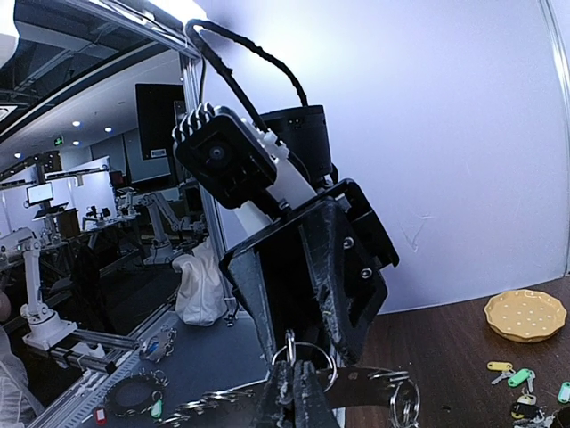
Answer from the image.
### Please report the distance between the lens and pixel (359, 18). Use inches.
Approximately 24.3 inches

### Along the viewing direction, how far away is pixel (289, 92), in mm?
Approximately 688 millimeters

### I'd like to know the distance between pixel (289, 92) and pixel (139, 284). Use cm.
Approximately 333.4 centimeters

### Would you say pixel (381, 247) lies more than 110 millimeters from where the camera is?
Yes

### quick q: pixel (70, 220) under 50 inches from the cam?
No

